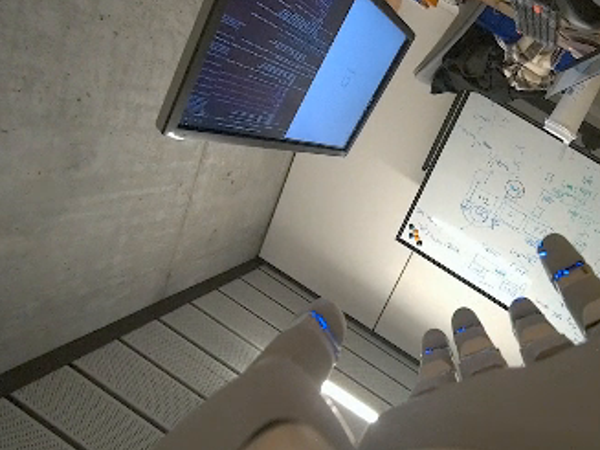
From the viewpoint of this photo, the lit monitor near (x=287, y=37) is 81 cm away.
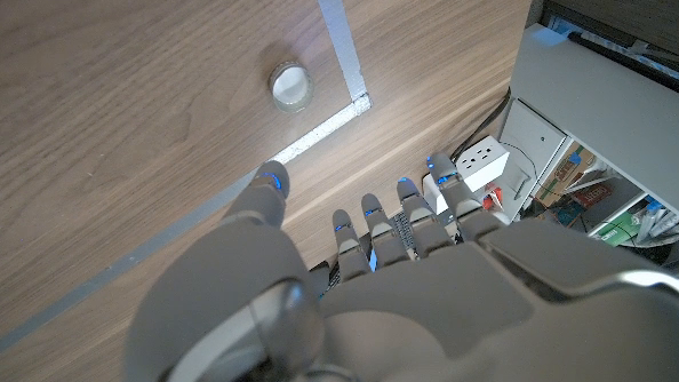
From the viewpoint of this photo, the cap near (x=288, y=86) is 23 cm away.
